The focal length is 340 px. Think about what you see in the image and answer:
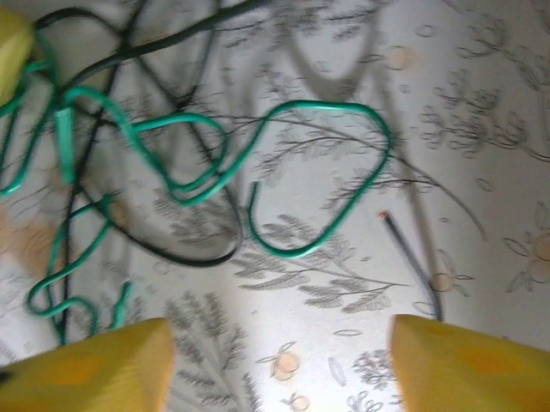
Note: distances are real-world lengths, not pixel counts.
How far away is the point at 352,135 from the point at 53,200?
0.439 ft

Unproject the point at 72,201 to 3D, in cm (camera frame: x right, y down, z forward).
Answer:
(-8.9, -0.2, 14.4)

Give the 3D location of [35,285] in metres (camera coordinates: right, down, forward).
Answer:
(-0.111, 0.037, 0.153)

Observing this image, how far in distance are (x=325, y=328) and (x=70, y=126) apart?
0.451ft

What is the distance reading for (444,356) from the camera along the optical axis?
0.067 m

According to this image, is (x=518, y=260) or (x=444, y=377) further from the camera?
(x=518, y=260)

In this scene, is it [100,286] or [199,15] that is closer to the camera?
[199,15]

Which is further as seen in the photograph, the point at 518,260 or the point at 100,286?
the point at 100,286

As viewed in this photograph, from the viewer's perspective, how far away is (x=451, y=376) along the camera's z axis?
0.199ft

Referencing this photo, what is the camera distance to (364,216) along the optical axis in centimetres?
13.4

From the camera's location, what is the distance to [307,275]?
14.0 cm

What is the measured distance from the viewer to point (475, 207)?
0.421ft

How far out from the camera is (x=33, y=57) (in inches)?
5.50

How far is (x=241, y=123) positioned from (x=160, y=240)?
0.062 m

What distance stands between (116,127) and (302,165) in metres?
0.080

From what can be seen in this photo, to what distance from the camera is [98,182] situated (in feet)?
0.478

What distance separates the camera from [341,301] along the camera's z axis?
140 millimetres
